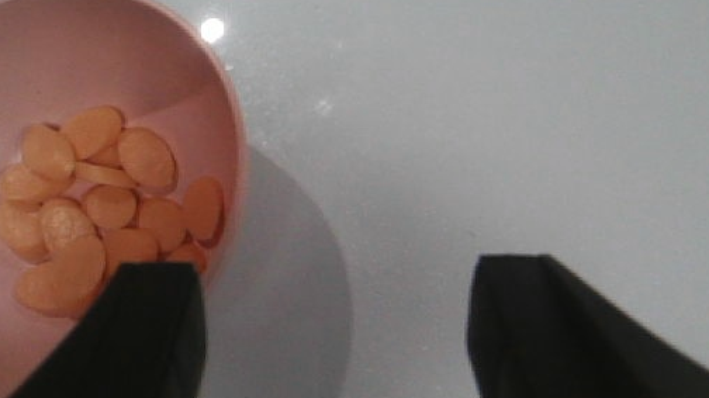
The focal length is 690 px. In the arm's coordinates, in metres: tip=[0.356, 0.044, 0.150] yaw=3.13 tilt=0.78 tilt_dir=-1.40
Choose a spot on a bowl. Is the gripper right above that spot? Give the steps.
Bowl: pixel (49, 52)
Where the gripper would land: (407, 365)
Offset right in the picture ≈ -0.119 m
Offset up in the picture ≈ 0.108 m
Picture right, in the arm's axes = (cos(yaw), sin(yaw)) = (cos(3.13), sin(3.13)) = (-1.000, 0.012)
Picture up, in the arm's axes = (-sin(yaw), cos(yaw)) = (-0.012, -1.000)
Move = offset right × picture right + offset up × picture up = -0.119 × (-1.000, 0.012) + 0.108 × (-0.012, -1.000) = (0.118, -0.109) m
Target = tip + move = (0.356, 0.044) + (0.118, -0.109) = (0.474, -0.065) m
Length of the move = √(0.118² + (-0.109)²) = 0.161 m
Lined up (within 0.02 m)? 0.161 ≥ 0.02, so no
